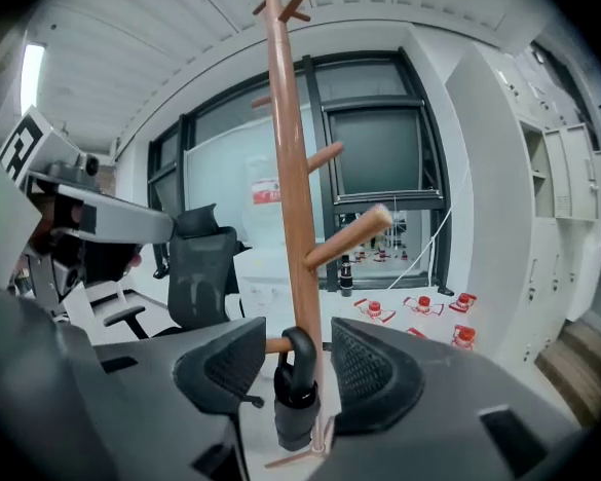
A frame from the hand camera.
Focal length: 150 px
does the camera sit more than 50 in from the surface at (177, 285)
No.
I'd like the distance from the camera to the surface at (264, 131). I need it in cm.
Somewhere near 127 cm.
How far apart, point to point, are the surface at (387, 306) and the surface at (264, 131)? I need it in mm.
1714 mm or so.
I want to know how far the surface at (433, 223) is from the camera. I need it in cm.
109 cm.
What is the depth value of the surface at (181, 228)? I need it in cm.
78 cm or so.
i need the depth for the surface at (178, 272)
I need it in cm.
Maybe 75 cm.
